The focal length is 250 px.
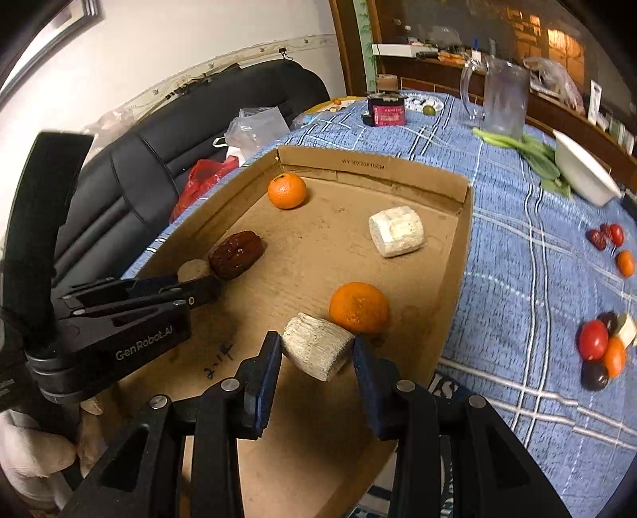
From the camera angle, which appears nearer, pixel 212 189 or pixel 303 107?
pixel 212 189

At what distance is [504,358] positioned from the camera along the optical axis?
0.11m

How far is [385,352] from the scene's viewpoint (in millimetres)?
132

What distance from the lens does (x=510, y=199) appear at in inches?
7.44

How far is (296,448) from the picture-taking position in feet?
0.35

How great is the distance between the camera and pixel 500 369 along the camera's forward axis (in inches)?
4.30

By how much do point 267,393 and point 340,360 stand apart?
4.2 cm

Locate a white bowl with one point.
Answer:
(585, 171)

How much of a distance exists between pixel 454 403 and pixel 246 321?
133 mm

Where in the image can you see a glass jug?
(504, 100)

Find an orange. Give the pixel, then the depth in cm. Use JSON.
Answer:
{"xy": [358, 307], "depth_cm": 12.6}

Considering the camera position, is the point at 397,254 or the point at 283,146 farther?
the point at 283,146

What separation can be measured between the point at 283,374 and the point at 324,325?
0.04m

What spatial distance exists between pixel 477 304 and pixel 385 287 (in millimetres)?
67

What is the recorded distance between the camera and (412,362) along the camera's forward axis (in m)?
0.13

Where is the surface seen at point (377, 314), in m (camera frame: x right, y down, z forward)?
(0.033, 0.021, 0.125)

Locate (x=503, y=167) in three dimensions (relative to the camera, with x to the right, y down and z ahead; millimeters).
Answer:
(244, -139, 222)

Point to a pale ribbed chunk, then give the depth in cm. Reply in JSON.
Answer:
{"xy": [319, 347], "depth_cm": 10.8}

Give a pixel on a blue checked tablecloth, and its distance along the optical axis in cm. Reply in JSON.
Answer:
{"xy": [518, 247], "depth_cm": 15.6}

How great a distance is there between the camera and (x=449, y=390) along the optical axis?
4.42 inches

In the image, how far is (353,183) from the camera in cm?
22.8

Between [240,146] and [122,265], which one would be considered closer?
[240,146]
